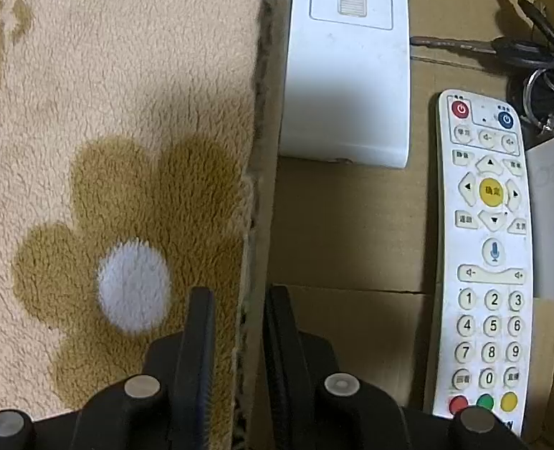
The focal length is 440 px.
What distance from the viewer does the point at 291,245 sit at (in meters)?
0.165

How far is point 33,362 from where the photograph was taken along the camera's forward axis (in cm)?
16.3

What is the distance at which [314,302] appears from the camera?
0.535ft

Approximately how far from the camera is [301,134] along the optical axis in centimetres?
15.6

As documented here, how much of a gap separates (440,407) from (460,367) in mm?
16

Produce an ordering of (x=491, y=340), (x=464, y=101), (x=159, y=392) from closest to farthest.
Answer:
1. (x=159, y=392)
2. (x=491, y=340)
3. (x=464, y=101)

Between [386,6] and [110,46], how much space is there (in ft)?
0.410

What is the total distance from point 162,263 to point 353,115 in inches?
3.62

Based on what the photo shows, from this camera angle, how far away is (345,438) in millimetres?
73

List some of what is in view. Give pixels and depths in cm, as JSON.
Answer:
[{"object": "white remote", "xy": [486, 265], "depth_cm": 14.9}]

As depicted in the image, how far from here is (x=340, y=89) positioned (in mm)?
157

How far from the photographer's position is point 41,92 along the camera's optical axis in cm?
18.1

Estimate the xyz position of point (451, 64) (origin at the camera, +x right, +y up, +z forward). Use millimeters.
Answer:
(78, 69, 176)

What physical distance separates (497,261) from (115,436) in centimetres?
13.9

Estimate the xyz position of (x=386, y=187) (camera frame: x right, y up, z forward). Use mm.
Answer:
(43, 14, 169)

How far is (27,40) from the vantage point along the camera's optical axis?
0.186 m

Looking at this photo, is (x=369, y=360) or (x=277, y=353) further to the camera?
(x=369, y=360)

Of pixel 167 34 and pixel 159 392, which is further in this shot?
pixel 167 34
